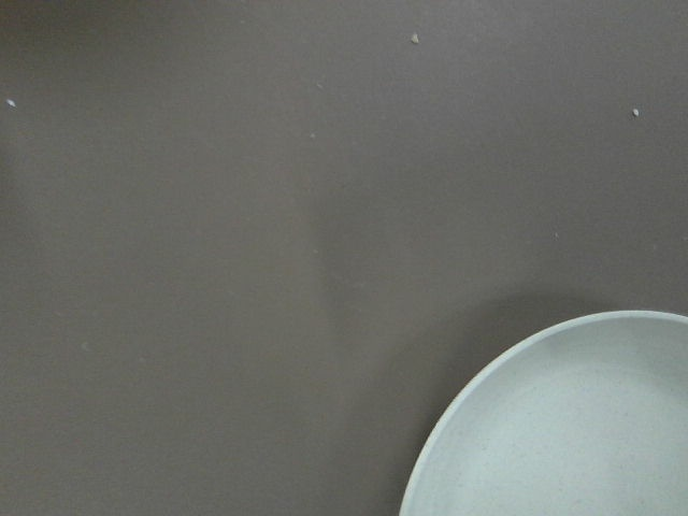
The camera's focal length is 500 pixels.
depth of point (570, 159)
It's roughly 23.6 centimeters from the lens.
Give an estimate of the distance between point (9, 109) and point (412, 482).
23.3 centimeters or so.
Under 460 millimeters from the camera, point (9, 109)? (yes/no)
yes
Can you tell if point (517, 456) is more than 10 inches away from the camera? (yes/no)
no
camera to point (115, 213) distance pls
21.6 centimeters or so.
